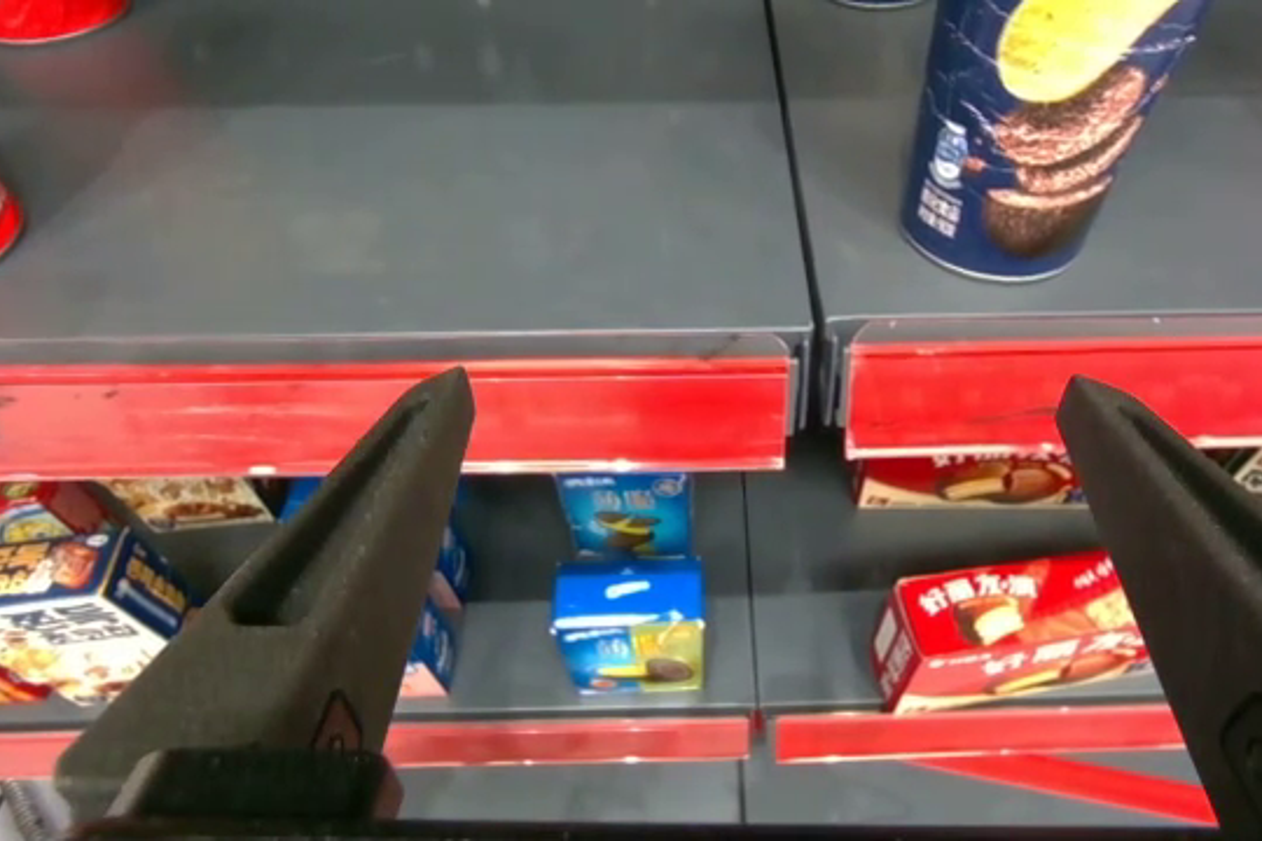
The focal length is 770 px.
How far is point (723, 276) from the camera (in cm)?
27.3
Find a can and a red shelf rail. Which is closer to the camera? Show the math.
Can: pixel (1050, 68), depth ~ 21.2 cm
Red shelf rail: pixel (73, 421), depth ~ 25.1 cm
Comparison: 21.2 < 25.1
Closer: can
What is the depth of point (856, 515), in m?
0.69
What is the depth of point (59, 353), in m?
0.25
